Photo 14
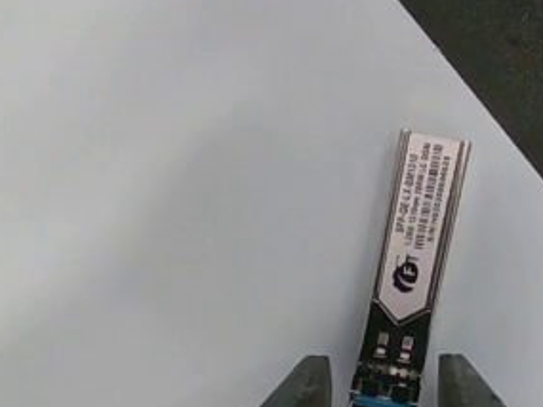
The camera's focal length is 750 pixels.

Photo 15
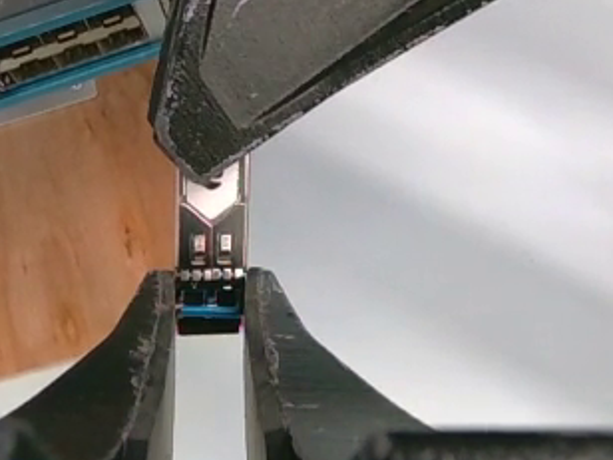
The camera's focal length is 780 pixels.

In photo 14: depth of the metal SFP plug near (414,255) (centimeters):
13.9
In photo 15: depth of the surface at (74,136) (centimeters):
51.7
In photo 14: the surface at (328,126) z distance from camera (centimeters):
14.7
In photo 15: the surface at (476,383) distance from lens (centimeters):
48.5
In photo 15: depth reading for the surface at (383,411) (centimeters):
8.6
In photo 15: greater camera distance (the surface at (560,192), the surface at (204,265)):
surface at (560,192)
